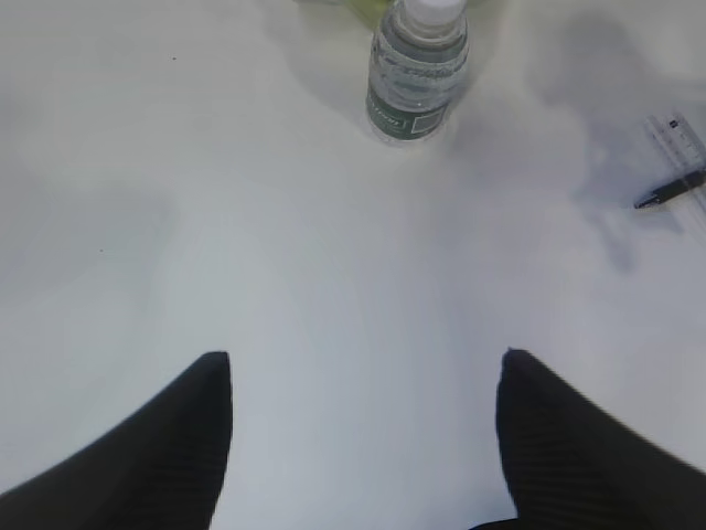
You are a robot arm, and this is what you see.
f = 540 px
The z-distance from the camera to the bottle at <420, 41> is 29.2 centimeters.
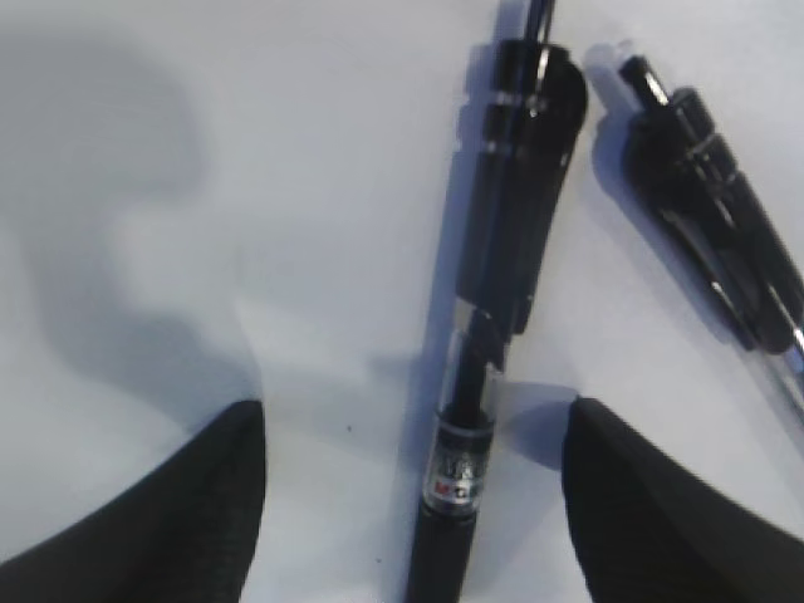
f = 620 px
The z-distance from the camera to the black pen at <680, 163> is 10.0 centimeters.
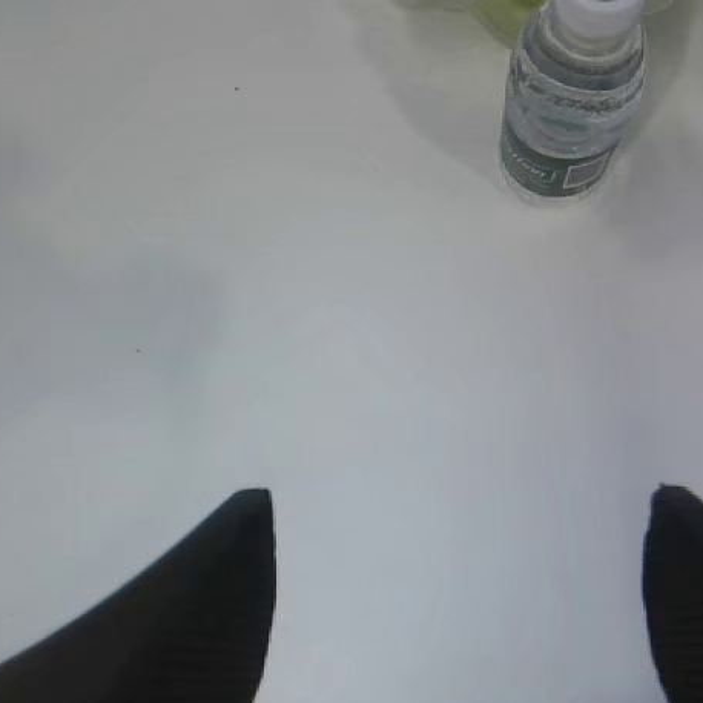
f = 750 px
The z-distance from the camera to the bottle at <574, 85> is 30.1 centimeters.
